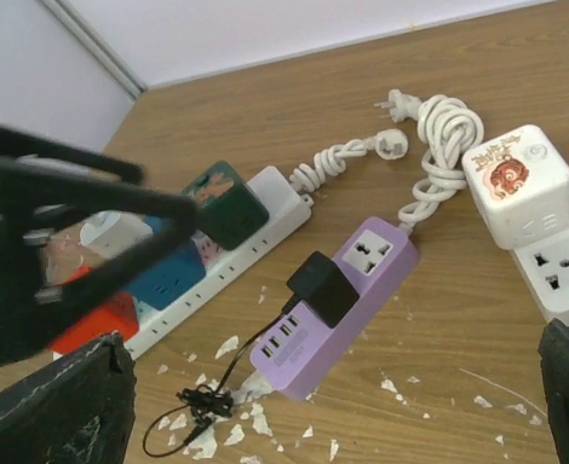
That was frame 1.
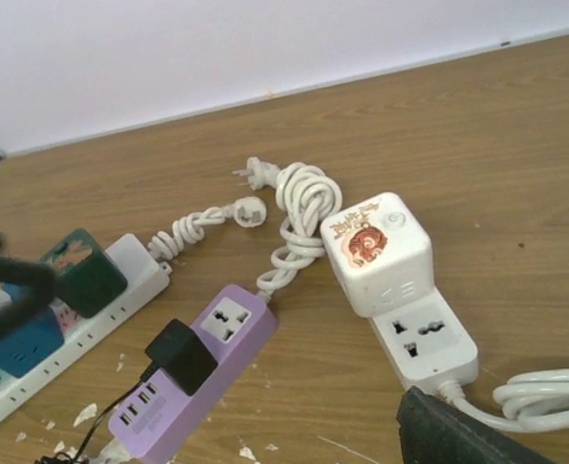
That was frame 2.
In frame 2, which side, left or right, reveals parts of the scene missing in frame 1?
right

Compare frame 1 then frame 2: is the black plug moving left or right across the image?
left

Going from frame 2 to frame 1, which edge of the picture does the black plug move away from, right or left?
left

